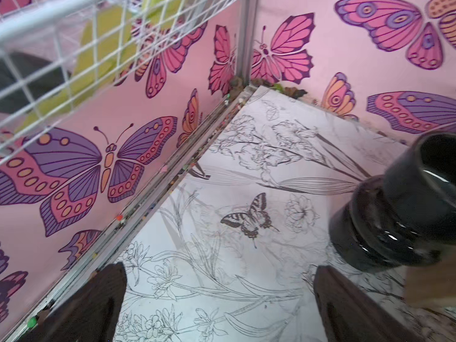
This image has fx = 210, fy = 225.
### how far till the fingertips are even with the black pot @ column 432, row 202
75 millimetres

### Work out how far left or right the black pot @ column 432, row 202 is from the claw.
right 176 millimetres

